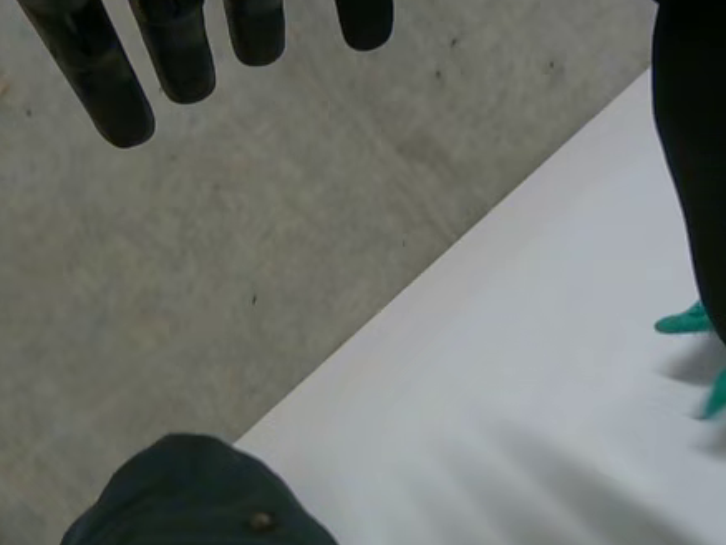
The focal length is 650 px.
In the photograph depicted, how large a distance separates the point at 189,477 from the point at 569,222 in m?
0.344

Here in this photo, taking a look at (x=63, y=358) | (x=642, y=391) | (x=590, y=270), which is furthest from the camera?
(x=63, y=358)

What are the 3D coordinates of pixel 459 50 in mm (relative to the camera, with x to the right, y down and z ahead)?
(105, -241, 708)

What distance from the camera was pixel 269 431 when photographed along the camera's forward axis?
2.109 ft

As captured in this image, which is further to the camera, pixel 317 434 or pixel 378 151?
pixel 378 151

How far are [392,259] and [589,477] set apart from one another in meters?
0.452

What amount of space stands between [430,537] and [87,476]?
473mm

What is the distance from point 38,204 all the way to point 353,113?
323 mm

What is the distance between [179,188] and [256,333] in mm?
168

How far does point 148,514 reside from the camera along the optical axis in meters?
0.350

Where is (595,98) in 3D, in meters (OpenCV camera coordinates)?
(0.269, -0.201, 0.747)

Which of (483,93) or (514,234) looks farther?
(483,93)

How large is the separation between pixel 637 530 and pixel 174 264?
52.8 cm

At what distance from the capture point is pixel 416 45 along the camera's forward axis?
2.287 feet

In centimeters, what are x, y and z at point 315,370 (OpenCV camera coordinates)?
(-5.0, 10.6, 70.1)

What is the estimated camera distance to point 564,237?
19.95 inches

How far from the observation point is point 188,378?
67.8 cm

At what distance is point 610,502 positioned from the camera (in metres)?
0.258

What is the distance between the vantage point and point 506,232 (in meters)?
0.623

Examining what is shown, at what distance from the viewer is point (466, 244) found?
68.5cm

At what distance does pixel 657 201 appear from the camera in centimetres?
44.1

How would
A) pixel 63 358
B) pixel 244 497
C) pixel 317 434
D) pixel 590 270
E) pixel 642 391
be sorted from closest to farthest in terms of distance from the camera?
pixel 642 391 < pixel 244 497 < pixel 590 270 < pixel 317 434 < pixel 63 358

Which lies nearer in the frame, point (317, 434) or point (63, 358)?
point (317, 434)
